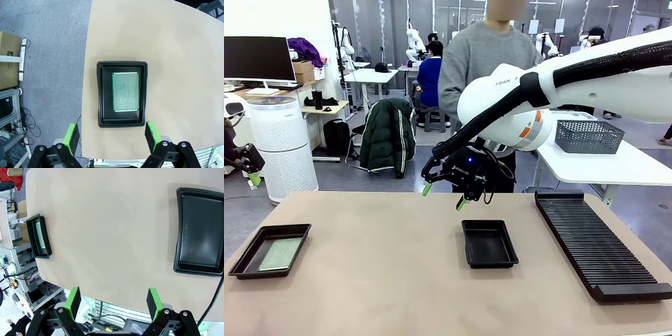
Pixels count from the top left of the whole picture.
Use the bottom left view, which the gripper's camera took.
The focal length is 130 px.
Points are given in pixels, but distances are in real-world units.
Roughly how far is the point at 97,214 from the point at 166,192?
0.195 m

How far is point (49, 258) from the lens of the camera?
51.2cm

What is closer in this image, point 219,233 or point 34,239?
point 219,233

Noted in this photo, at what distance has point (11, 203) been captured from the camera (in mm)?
2089

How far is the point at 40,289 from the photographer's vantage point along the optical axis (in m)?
2.197

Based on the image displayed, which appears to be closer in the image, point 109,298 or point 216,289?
point 216,289

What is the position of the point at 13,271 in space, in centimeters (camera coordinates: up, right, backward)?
(-19.1, -119.9, -117.1)

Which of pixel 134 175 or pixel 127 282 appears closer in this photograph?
pixel 134 175

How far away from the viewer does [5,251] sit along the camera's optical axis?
1247mm

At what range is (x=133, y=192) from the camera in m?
0.277

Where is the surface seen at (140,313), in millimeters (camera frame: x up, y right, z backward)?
(-295, 144, -573)

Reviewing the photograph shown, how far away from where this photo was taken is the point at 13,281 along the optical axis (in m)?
1.302

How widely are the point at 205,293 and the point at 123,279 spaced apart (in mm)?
254

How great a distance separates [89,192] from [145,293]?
34.3 cm

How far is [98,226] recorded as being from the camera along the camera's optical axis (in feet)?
1.161

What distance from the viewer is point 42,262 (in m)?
0.557

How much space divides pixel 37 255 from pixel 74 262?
0.759 feet
